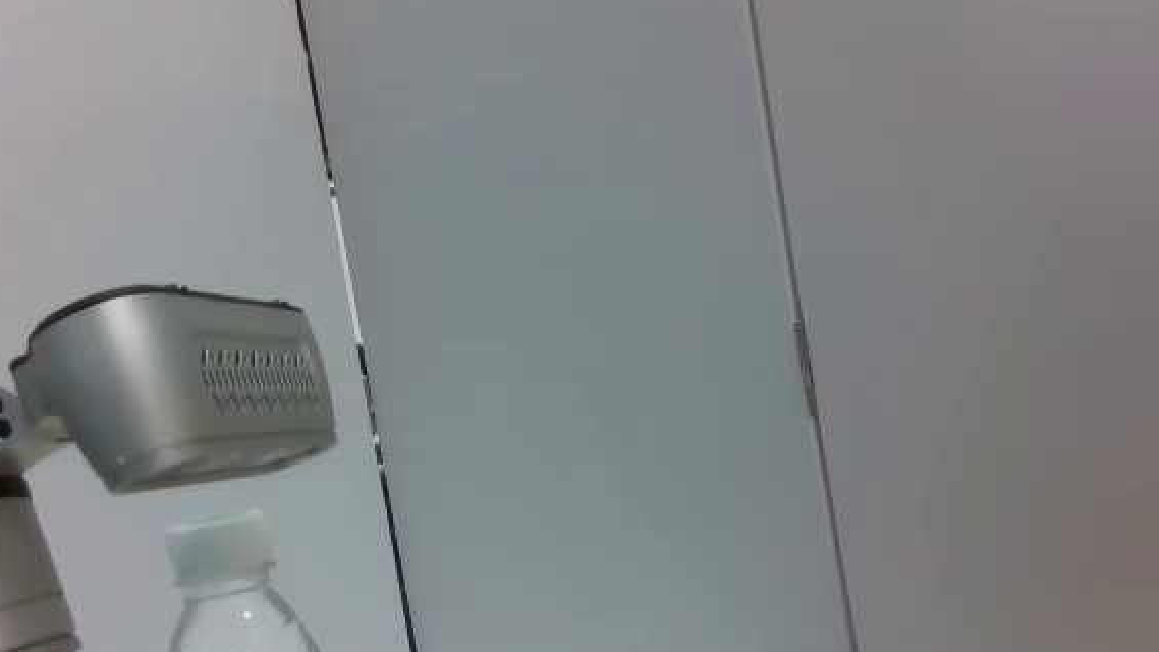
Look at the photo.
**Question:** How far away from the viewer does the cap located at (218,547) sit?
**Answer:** Approximately 39 centimeters.

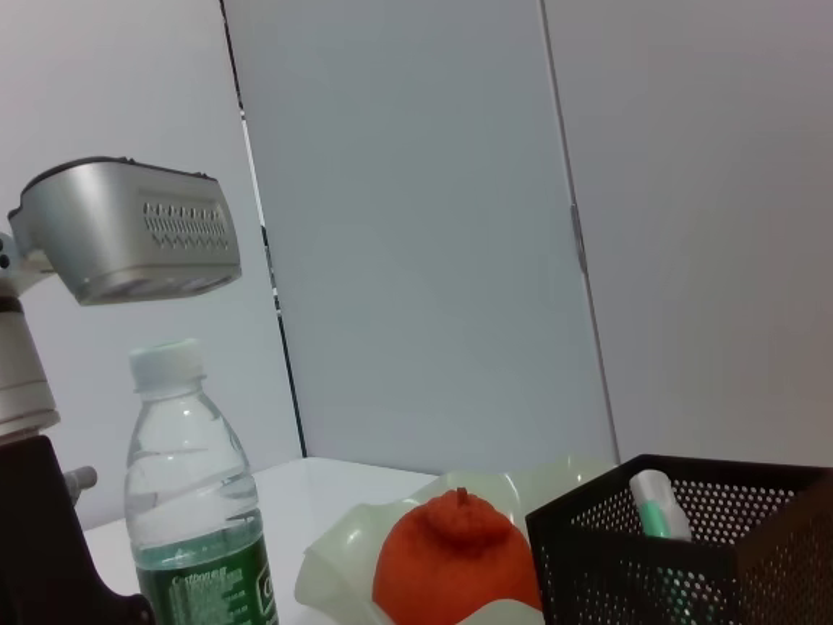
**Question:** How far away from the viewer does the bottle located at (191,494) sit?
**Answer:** Approximately 39 centimeters.

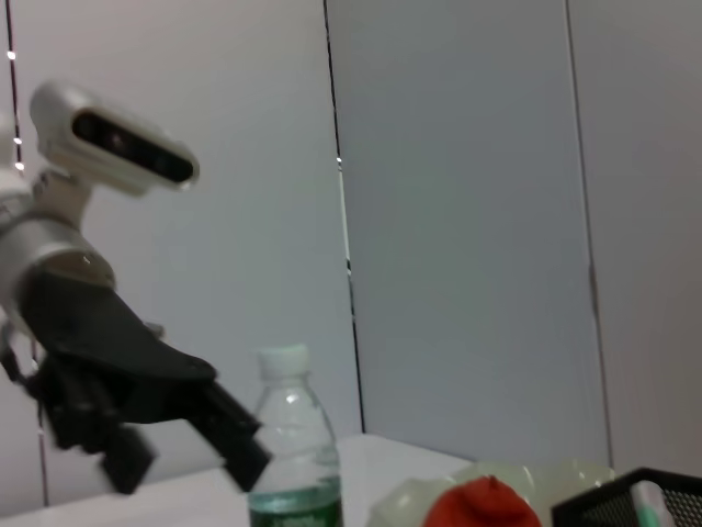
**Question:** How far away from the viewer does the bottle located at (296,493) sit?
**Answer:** Approximately 40 centimeters.

